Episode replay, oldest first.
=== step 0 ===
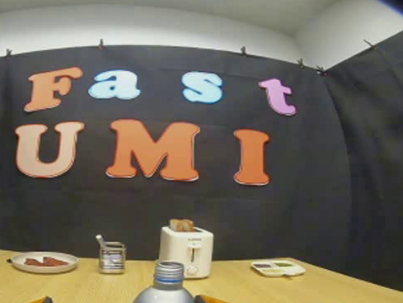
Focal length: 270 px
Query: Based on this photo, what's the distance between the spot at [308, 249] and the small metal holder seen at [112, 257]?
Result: 77.8 cm
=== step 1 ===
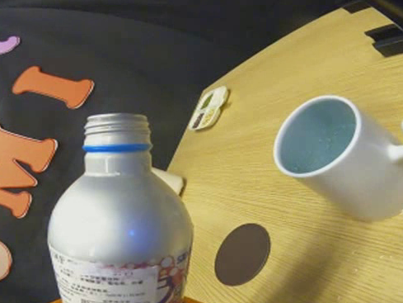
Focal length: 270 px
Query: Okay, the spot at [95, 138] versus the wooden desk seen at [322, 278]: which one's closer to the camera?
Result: the spot at [95, 138]
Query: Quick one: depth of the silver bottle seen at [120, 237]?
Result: 8.1 cm
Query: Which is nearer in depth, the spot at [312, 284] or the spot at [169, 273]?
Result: the spot at [169, 273]
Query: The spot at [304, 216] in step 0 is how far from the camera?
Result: 100.2 cm
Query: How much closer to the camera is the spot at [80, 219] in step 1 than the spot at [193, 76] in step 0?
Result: 95.3 cm
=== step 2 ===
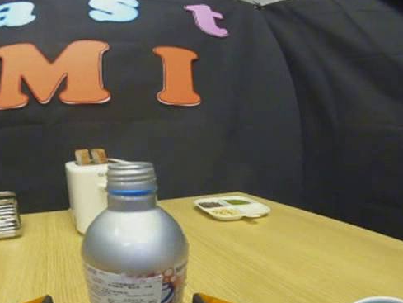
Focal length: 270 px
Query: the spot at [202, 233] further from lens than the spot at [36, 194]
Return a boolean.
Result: false
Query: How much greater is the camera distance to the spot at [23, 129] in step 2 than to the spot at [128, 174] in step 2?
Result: 41.4 cm
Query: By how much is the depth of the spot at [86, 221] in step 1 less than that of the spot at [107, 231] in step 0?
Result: 73.9 cm
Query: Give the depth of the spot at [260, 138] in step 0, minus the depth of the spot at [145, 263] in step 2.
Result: 89.8 cm
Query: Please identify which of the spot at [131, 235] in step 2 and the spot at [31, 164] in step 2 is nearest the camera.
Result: the spot at [131, 235] in step 2
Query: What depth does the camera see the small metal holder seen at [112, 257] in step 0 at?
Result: 64.2 cm
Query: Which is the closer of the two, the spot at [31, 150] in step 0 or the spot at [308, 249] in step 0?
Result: the spot at [31, 150] in step 0
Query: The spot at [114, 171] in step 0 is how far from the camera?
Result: 87.6 cm
